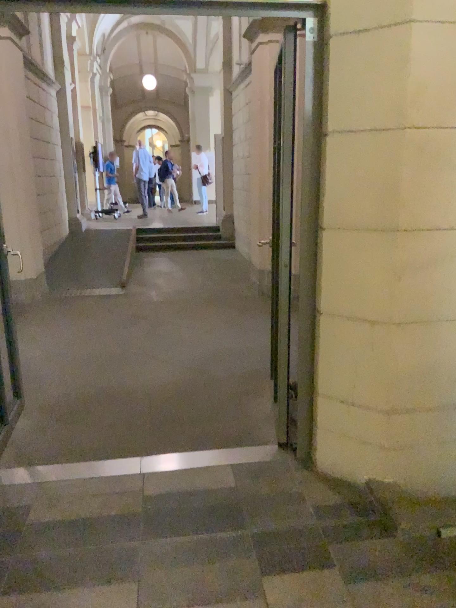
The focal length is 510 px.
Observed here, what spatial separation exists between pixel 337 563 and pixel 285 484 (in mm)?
543

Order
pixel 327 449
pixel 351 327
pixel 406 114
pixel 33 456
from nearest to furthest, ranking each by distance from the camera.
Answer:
pixel 406 114 < pixel 351 327 < pixel 327 449 < pixel 33 456

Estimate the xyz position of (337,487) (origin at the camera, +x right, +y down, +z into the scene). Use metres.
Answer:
(0.53, 0.91, 2.43)

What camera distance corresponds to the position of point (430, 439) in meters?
2.37

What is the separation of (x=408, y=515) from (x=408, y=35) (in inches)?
77.7

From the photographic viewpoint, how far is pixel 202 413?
3.23m

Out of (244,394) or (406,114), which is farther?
(244,394)

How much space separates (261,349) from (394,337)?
2.26 meters

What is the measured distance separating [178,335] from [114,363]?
0.84 meters

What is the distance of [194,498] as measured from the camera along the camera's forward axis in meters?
2.37

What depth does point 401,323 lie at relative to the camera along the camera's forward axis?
2.21 metres

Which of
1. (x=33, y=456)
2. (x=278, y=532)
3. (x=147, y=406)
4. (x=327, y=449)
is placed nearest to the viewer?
(x=278, y=532)

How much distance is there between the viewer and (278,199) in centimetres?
321

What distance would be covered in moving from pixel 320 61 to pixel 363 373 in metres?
1.41

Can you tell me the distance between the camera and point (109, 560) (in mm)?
1986

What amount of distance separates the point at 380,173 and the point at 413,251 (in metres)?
0.36

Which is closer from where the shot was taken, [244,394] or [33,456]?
[33,456]

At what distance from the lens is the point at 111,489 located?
8.02 ft

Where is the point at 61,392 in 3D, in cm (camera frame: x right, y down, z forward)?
(-115, 66, 354)

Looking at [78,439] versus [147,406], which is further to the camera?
[147,406]

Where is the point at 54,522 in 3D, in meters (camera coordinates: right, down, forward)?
(-0.75, 0.98, 2.22)

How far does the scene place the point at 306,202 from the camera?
2434 mm

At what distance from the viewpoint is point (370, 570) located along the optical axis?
192 centimetres
